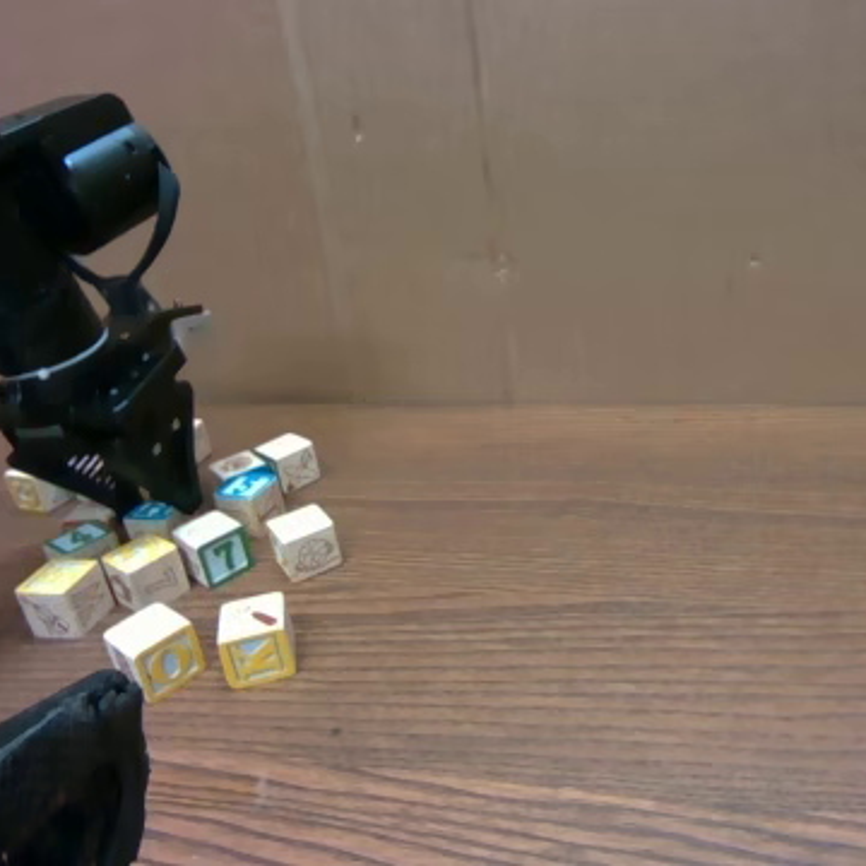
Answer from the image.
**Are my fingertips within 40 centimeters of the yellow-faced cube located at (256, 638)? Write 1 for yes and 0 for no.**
1

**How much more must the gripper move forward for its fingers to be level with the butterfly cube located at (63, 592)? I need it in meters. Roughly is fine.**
Approx. 0.26 meters.

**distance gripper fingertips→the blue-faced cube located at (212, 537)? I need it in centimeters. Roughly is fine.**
About 40 centimeters straight-line.

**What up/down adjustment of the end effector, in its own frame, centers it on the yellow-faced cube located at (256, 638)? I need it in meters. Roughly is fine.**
It's 0.17 meters down in the gripper's frame.

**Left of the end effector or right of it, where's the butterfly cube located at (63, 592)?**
left

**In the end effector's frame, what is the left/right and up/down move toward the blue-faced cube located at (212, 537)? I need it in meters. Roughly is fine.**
You'd move 0.19 meters left and 0.17 meters down.

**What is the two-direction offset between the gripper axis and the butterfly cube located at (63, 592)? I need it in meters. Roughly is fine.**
Move 0.26 meters left and 0.17 meters down.

